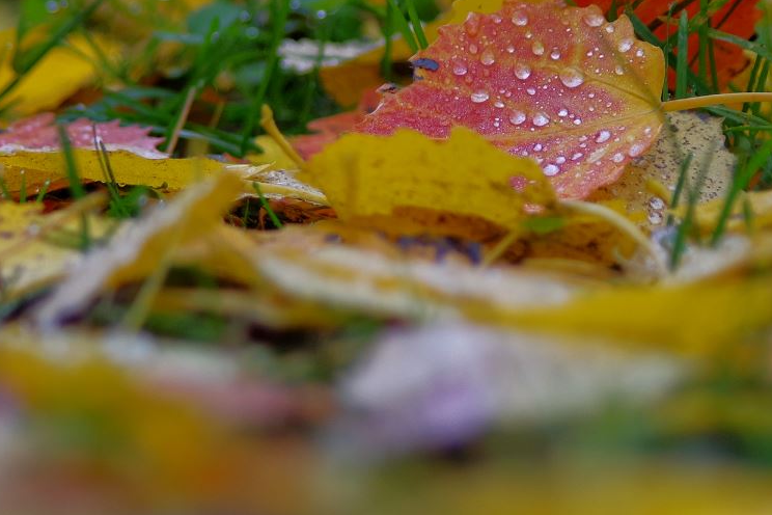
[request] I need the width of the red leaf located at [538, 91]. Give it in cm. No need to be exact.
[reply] 4 centimeters.
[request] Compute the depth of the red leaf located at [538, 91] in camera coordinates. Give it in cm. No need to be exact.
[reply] 29 centimeters.
